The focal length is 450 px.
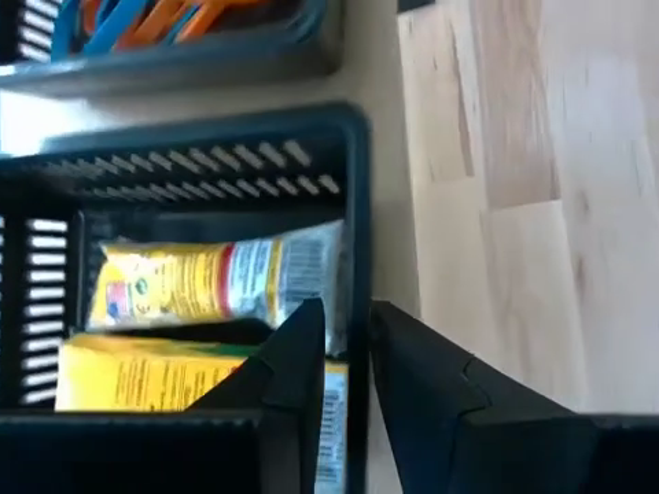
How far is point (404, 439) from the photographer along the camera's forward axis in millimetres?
81

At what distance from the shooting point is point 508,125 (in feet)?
0.876

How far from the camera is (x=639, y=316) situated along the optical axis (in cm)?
24.1

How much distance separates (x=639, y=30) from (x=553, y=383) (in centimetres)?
19.6

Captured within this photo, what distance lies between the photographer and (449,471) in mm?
62

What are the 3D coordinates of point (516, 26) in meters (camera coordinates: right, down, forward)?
(0.110, -0.130, 0.267)

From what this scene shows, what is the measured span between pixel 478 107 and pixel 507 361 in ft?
0.498

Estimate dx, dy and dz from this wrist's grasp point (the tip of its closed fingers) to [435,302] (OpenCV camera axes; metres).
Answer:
(0.061, 0.014, 0.169)

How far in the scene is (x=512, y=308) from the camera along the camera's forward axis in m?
0.263

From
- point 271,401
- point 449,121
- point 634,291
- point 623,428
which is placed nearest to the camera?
point 623,428

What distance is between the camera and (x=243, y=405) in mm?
60

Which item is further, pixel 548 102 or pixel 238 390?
pixel 548 102

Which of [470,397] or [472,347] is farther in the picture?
[472,347]

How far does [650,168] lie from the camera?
0.241 metres

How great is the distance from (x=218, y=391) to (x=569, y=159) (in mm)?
253

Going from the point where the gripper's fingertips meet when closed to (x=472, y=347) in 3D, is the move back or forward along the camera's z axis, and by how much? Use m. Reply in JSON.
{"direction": "forward", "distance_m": 0.160}

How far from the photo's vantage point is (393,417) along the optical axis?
8.7 cm

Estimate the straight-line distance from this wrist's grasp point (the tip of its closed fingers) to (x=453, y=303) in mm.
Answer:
180

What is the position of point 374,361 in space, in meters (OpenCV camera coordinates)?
(0.010, 0.025, 0.098)

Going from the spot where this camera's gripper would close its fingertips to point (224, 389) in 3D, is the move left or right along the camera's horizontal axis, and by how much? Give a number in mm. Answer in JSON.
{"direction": "left", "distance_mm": 20}

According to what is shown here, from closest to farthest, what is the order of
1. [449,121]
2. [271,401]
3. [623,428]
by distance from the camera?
[623,428] < [271,401] < [449,121]

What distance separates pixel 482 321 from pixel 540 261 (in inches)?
1.87

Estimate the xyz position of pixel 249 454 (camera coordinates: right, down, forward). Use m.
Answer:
(-0.006, 0.016, 0.034)

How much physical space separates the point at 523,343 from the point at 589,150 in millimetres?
114

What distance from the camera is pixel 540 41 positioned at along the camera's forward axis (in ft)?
0.860

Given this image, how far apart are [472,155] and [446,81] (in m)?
0.050

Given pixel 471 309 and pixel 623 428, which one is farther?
pixel 471 309
